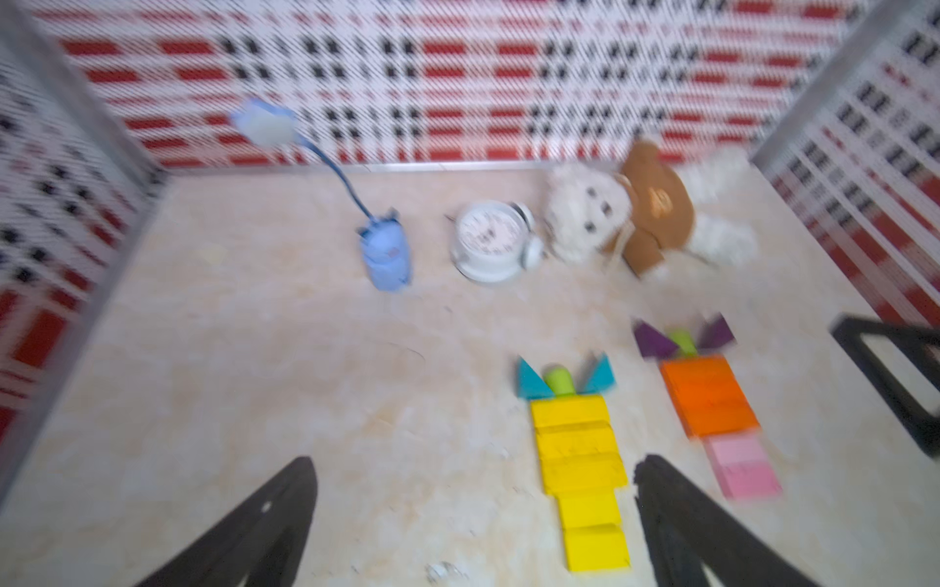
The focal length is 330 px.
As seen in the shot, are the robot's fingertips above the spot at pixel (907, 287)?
No.
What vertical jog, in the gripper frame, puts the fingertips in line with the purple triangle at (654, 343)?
Down by 15.9 cm.
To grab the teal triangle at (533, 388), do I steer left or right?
Right.
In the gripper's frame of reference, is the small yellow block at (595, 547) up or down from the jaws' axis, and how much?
Down by 26.8 cm.
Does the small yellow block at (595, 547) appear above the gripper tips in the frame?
No.
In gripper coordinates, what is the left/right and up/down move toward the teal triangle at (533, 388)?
Right by 6.9 cm and down by 17.8 cm.
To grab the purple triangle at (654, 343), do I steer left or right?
Right.
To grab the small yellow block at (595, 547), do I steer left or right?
Right.
